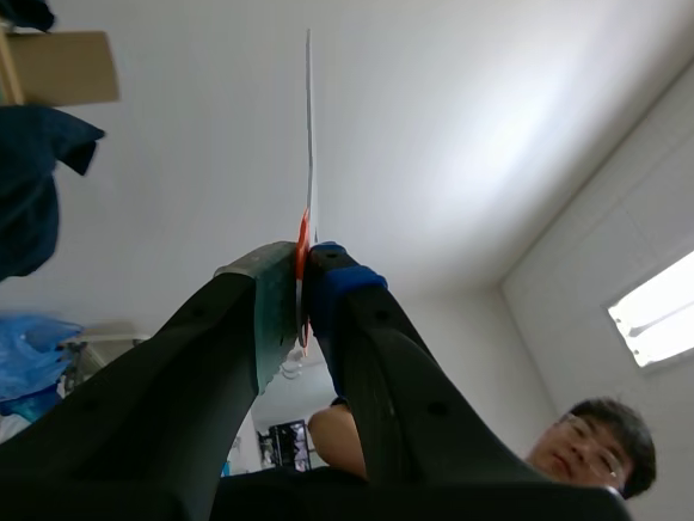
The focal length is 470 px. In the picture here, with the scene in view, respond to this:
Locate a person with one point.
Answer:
[581, 445]

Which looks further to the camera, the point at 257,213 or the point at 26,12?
the point at 257,213

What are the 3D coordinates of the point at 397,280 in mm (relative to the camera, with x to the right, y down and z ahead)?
(232, 90, 2165)

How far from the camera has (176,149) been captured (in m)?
1.185

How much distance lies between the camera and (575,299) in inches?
76.43

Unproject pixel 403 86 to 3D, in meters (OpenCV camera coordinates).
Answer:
(0.141, -0.438, 1.162)

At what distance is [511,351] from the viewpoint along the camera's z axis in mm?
2418

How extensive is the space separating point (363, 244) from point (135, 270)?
0.830 m

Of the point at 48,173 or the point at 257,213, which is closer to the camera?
the point at 48,173

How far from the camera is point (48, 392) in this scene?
5.752ft

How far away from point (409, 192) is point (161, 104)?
83.3 centimetres

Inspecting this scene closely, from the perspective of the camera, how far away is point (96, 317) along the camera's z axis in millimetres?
1826

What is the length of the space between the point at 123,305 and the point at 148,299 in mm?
100

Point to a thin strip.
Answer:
[309,121]

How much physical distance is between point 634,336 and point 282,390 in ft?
5.372

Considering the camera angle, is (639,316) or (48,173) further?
(639,316)

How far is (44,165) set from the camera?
49.6 centimetres

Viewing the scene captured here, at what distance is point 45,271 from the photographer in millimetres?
1492

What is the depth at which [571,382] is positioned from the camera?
209.5 centimetres
